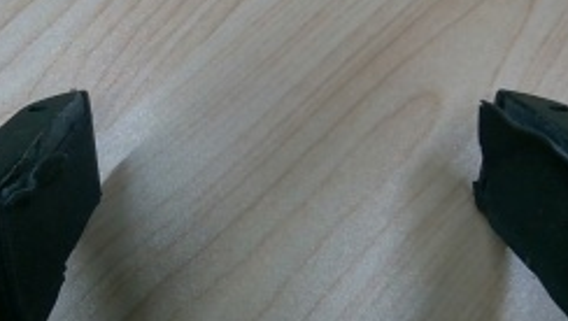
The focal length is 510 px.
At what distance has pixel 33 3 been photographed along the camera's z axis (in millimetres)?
116

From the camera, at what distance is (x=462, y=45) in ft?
0.387

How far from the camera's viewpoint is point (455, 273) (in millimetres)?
98

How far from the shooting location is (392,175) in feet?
0.345

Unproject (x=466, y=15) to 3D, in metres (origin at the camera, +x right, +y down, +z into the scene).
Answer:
(0.043, -0.035, 0.121)

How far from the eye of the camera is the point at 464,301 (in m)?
0.096

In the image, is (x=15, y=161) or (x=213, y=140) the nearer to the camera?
(x=15, y=161)

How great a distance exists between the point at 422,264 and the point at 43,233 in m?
0.067

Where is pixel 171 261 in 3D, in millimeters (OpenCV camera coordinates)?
(-22, 19, 96)

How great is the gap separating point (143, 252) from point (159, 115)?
0.030 meters

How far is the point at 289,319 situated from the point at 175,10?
0.074 meters

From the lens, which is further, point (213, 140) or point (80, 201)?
point (213, 140)

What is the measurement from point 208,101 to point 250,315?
1.78 inches

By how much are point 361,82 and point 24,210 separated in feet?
0.244

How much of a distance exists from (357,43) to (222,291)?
6.3 centimetres

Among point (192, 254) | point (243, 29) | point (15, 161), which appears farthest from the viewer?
point (243, 29)

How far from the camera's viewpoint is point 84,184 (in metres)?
0.083

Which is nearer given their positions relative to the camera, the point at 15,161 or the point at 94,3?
the point at 15,161

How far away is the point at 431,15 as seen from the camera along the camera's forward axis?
121mm

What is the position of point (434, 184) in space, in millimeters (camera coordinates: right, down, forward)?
(30, 5, 105)

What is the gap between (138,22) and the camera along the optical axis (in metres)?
0.116

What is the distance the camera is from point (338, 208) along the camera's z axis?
0.334ft

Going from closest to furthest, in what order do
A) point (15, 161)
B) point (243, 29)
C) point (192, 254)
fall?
1. point (15, 161)
2. point (192, 254)
3. point (243, 29)
